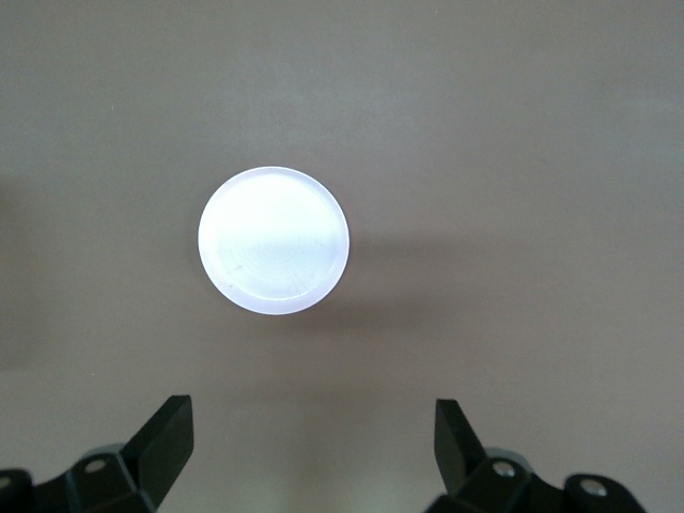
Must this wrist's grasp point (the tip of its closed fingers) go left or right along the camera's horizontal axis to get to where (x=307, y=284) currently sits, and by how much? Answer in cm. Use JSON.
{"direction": "left", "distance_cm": 3.7}

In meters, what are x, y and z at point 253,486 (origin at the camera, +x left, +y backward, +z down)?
(0.131, -0.590, 0.329)

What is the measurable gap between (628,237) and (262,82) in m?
0.502

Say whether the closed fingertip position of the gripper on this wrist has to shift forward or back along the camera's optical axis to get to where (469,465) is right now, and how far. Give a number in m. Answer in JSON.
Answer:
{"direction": "back", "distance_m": 0.051}

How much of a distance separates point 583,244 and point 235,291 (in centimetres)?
45.1

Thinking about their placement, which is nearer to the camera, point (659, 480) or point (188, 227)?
point (188, 227)

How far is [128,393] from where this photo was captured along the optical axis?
559 mm

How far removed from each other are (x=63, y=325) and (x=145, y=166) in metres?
0.240

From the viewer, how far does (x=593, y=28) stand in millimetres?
482

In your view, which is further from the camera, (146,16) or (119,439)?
(119,439)

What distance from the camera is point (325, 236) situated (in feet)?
1.692

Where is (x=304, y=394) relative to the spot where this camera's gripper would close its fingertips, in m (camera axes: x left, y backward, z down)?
(0.045, -0.401, 0.127)

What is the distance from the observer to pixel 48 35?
1.539 feet

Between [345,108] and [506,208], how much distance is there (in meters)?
0.236

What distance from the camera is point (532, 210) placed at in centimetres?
52.3

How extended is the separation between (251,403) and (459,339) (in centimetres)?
29.5

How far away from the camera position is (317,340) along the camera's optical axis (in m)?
0.550

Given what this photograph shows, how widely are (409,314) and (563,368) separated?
0.230 meters

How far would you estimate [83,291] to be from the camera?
1.736ft

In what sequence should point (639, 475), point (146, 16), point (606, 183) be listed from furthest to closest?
point (639, 475) > point (606, 183) > point (146, 16)

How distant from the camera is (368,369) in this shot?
0.559m

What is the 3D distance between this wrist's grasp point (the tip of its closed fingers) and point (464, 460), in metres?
0.067

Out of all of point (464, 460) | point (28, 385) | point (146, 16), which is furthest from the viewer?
point (28, 385)

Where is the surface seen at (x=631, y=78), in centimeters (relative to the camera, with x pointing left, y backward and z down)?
(-34.5, -49.4, -21.7)

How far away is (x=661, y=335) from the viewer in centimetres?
56.0

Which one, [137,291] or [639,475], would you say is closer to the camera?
[137,291]

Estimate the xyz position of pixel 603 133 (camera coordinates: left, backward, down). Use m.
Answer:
(-0.319, -0.506, -0.155)
